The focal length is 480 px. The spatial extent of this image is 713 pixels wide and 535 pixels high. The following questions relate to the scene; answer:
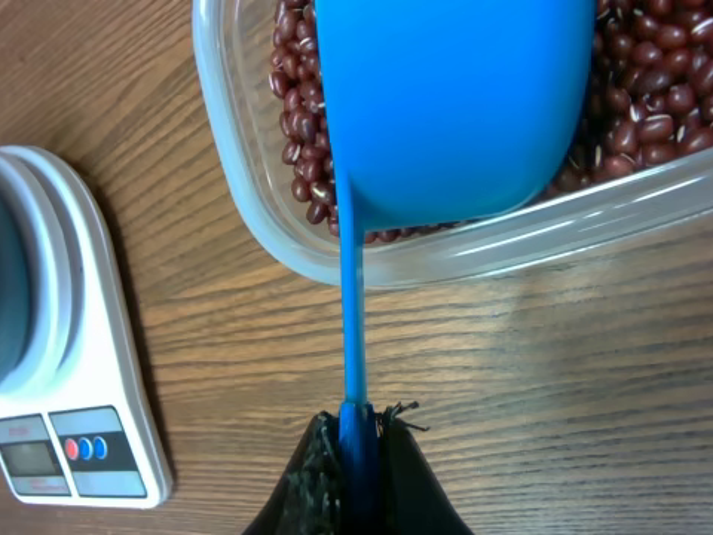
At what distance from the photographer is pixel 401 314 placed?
197 millimetres

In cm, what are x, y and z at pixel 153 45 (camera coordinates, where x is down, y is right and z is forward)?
(-11.6, -10.5, 25.2)

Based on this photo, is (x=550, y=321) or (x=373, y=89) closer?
(x=373, y=89)

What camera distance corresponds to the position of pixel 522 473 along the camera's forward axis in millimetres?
178

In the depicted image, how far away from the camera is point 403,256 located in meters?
0.120

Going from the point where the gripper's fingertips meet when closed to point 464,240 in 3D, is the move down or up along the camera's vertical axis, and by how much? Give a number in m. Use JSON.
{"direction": "up", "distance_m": 0.041}

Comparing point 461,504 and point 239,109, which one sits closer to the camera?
point 239,109

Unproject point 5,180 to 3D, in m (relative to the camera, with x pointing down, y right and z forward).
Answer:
(-0.046, -0.183, 0.256)

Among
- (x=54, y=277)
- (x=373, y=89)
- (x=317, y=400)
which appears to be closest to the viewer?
(x=373, y=89)

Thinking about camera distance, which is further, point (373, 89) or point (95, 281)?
point (95, 281)

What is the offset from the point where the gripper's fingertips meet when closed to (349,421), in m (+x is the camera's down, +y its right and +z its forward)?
(-0.009, -0.004, -0.015)

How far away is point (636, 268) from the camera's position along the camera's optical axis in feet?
0.504

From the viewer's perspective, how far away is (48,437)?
299 millimetres

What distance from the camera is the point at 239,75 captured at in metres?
0.142

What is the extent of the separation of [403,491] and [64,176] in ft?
0.907

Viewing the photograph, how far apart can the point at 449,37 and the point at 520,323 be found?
0.113 metres

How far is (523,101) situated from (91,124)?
0.883 ft

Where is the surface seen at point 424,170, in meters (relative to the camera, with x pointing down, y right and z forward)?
(-0.020, 0.014, 0.101)

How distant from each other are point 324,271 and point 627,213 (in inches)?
2.84

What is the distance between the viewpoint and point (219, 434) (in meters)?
0.254

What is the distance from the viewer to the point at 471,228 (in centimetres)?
11.3

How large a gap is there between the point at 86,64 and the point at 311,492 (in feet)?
0.984

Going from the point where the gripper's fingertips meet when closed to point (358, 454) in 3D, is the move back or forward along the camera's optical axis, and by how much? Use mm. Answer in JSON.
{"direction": "back", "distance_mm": 18}

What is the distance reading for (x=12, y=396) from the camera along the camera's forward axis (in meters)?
0.282

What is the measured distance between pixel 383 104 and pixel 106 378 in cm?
23.6

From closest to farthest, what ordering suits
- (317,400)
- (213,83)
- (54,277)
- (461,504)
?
(213,83), (461,504), (317,400), (54,277)

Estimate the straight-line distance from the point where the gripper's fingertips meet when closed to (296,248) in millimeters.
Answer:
57
